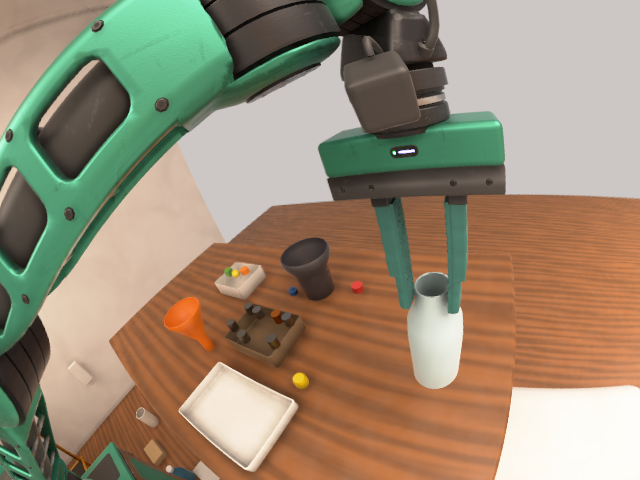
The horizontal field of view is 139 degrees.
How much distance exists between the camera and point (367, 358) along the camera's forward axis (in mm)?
530

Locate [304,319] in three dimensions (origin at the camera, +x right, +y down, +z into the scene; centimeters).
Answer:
(-4.2, 21.7, 69.6)

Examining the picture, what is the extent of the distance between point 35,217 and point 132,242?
6.803 ft

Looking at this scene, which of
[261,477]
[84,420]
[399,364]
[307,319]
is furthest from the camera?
[84,420]

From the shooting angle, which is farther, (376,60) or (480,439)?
(480,439)

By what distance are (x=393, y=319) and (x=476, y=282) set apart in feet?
0.80

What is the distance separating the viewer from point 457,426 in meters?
0.33

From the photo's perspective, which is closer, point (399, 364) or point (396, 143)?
point (396, 143)

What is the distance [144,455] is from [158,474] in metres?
1.06

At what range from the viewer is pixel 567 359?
0.81 metres

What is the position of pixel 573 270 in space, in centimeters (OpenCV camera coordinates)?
(174.4, 21.0, 120.2)

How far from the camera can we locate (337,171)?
18.9 centimetres

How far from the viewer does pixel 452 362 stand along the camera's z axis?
27.3cm

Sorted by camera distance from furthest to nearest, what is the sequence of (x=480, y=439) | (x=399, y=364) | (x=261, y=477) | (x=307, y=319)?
(x=307, y=319) → (x=399, y=364) → (x=261, y=477) → (x=480, y=439)

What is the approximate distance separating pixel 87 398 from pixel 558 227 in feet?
13.32

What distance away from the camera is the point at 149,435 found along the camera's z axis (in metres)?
1.15

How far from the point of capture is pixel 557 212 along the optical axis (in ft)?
5.63

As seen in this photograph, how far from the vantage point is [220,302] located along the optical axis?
2.901 feet

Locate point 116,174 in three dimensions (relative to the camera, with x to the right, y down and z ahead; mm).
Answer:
(-81, -26, 80)

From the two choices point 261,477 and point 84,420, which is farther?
point 84,420

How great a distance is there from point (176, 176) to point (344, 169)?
224.0 cm

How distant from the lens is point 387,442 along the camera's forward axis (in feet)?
1.17

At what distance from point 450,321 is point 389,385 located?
0.29m
